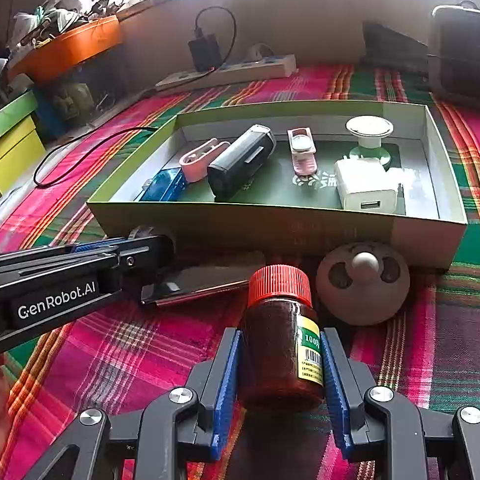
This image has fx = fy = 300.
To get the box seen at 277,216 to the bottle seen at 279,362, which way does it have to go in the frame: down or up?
down
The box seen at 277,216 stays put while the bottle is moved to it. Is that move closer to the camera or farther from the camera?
farther
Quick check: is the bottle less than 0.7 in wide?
No
